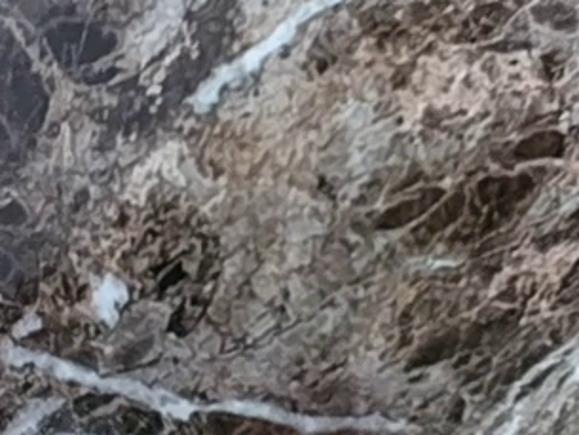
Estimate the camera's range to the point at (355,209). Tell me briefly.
Estimated at 12.2 cm.

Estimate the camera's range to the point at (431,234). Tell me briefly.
Close to 12.1 cm.

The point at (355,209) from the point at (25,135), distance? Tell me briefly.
Around 6.8 cm, point to point.

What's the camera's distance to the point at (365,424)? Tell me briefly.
Estimated at 11.8 cm.

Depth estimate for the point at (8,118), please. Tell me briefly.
I'd say 12.6 cm.

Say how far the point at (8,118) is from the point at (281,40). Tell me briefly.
It comes to 5.9 cm.

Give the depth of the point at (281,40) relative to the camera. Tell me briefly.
It's about 12.6 cm away.

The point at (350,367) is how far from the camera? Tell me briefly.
Close to 11.9 cm.

